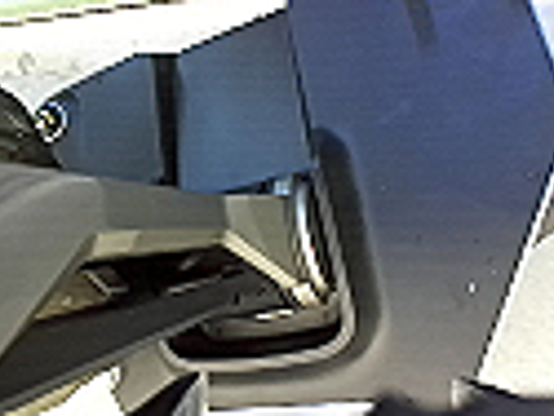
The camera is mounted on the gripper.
Is pixel [485, 126] out past 100 mm from the camera? Return a boolean.
Answer:
True
Estimate the distance between the camera and pixel [245, 86]. (in millimeters)
Answer:
About 483 mm
Depth to pixel [454, 104], please. (in millimeters)
Answer:
About 367 mm
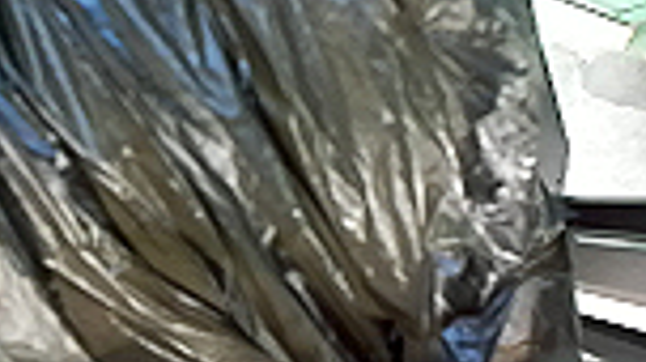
Is pixel [609, 70] out past 730 mm from the camera? Return a boolean.
Answer:
True
Estimate the distance between the camera and pixel [308, 185]. (in millimeters)
Answer:
About 134 mm
Depth to pixel [609, 168], please. (in millimeters)
Answer:
About 1147 mm
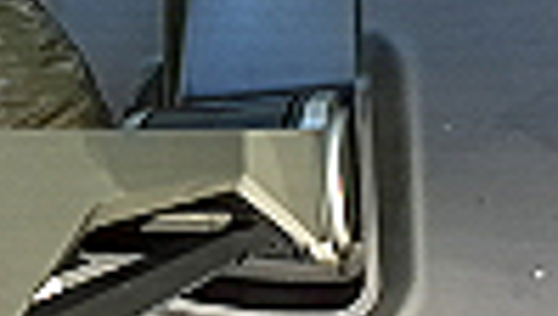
Is pixel [267, 149] out past 630 mm from the camera? Return a boolean.
Answer:
False
Estimate the distance between the camera and pixel [222, 234]. (in millimeters)
Answer:
About 259 mm
Depth to pixel [397, 81], please. (in millimeters)
Answer:
About 375 mm
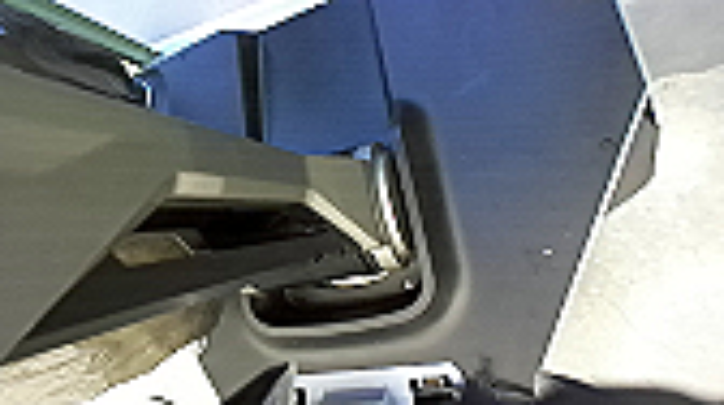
Is pixel [333, 28] out past 980 mm from the camera? Return a boolean.
Answer:
False
Estimate the distance between the camera and pixel [527, 342]. (in millimeters)
Answer:
About 341 mm
Depth to pixel [614, 118], please. (in millimeters)
Answer:
About 338 mm
